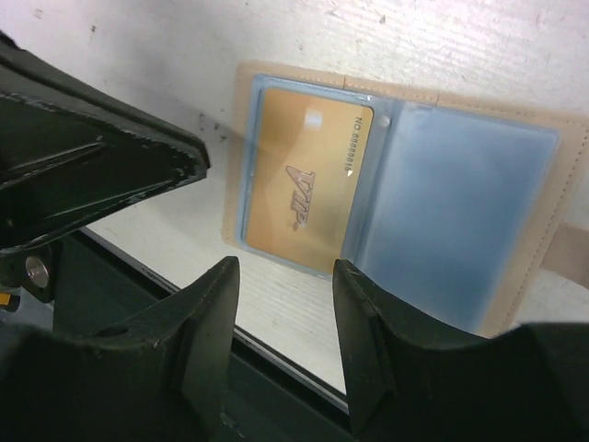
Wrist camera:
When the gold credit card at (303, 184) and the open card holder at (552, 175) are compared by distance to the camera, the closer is the open card holder.
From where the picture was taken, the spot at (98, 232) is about 28.0 cm away.
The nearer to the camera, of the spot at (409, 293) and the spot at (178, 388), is the spot at (178, 388).
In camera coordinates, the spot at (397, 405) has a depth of 6.4 cm.
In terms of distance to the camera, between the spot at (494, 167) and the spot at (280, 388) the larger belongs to the spot at (280, 388).
